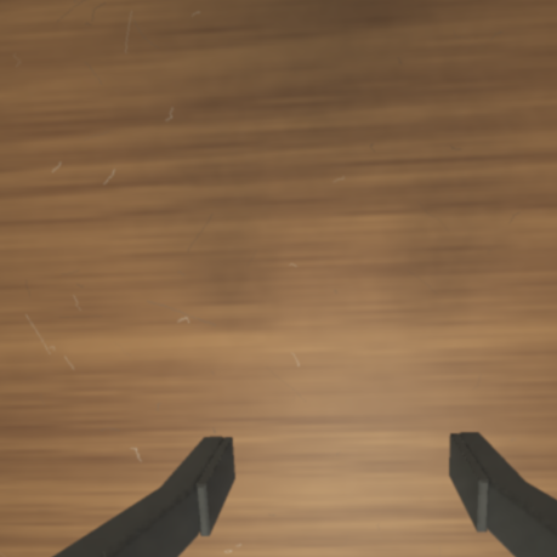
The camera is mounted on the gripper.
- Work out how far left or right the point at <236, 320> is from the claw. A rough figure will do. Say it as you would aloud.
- Five centimetres left
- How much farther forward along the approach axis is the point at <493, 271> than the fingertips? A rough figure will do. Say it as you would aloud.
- Seven centimetres
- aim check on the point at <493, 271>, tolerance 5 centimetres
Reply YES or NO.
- NO
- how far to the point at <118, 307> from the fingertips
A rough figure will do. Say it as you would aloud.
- Twelve centimetres
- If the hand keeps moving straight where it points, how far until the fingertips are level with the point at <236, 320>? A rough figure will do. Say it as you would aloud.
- Seven centimetres
